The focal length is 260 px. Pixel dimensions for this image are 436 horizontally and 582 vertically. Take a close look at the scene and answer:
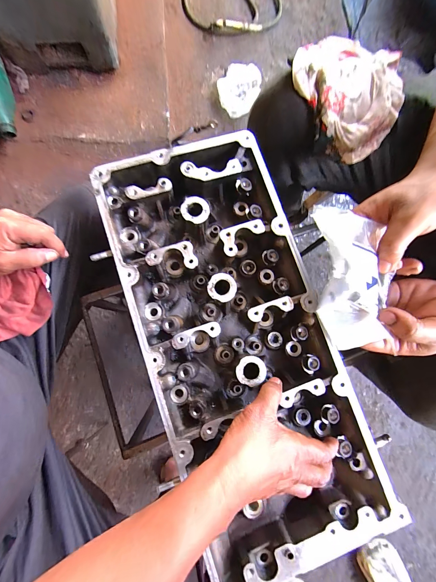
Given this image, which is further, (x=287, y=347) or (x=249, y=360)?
(x=287, y=347)

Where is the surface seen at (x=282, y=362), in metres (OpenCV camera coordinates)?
(0.087, 0.096, 0.355)

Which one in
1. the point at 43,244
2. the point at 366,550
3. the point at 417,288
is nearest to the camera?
the point at 417,288

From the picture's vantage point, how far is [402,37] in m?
1.141

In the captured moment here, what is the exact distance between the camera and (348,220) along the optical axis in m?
0.250

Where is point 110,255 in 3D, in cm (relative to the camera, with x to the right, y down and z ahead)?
(-13.4, -4.4, 32.6)

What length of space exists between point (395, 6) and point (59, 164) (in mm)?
1514

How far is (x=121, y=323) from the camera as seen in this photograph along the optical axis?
83.1 cm

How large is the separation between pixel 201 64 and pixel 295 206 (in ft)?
2.697

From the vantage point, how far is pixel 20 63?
2.678 ft

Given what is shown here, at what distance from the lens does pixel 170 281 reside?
0.362 metres

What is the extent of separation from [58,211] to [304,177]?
38.3 cm

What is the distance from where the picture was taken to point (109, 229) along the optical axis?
1.041 ft

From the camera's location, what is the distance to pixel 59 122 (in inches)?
34.37

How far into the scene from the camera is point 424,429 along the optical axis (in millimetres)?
841

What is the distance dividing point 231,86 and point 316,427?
3.735 ft

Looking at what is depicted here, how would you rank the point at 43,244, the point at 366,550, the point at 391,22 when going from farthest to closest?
the point at 391,22 > the point at 366,550 > the point at 43,244

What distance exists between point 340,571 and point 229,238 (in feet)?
3.396

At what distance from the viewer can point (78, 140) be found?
0.870 m

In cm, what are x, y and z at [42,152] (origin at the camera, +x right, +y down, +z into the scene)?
(-58.8, -46.4, 87.5)

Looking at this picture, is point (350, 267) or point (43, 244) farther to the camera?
point (43, 244)

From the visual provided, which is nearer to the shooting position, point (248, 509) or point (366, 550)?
point (248, 509)

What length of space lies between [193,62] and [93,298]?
44.81 inches
